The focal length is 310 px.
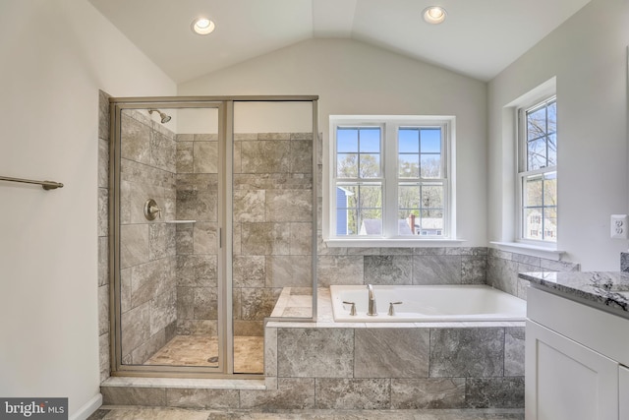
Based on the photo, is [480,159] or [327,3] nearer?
[327,3]

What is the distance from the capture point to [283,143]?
7.85 ft

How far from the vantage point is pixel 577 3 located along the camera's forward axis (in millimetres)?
1817

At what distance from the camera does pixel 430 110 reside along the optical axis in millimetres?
2812

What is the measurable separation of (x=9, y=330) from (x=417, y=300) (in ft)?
8.66

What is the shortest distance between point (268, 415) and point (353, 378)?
55cm

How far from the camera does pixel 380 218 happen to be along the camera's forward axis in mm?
2941

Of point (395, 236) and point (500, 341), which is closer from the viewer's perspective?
point (500, 341)

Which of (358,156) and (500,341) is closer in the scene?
(500,341)

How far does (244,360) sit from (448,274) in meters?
1.92

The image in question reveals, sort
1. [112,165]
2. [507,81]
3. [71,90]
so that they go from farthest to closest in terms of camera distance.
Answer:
[507,81] → [112,165] → [71,90]

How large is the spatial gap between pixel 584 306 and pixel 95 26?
2798 millimetres

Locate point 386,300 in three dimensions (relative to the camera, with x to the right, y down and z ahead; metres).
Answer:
(0.63, 0.79, 2.67)

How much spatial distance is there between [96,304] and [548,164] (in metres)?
3.25

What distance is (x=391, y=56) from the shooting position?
2.80 metres

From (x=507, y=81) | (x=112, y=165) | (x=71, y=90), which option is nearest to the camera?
(x=71, y=90)

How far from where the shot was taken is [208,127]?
2.21 m

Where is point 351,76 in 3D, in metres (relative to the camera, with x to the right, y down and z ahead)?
(0.34, -1.22, 2.80)

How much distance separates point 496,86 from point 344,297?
7.45 ft

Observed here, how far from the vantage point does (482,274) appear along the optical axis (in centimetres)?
283

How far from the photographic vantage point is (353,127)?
294cm

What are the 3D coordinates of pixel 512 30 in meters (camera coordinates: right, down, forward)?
(1.40, -1.27, 2.16)

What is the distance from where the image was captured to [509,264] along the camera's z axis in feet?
8.28
